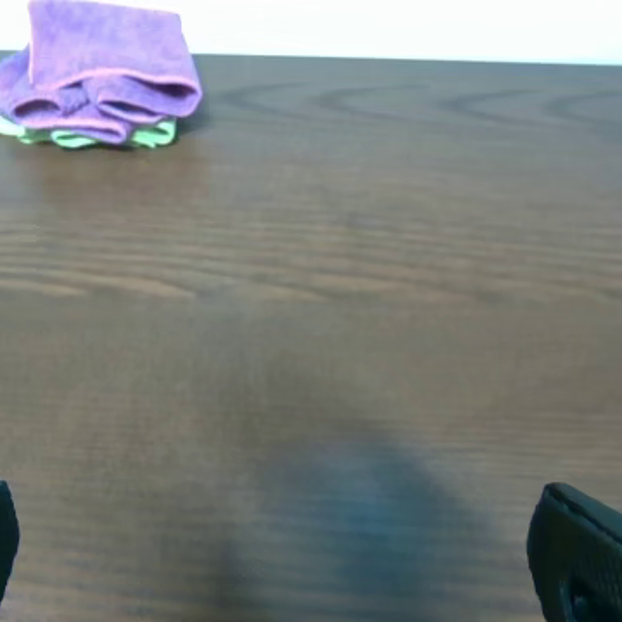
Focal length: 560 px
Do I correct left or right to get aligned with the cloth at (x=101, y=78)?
left
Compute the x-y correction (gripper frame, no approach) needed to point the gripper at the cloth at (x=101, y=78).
left 0.118 m; up 0.047 m
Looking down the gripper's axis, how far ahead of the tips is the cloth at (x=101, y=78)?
0.355 m
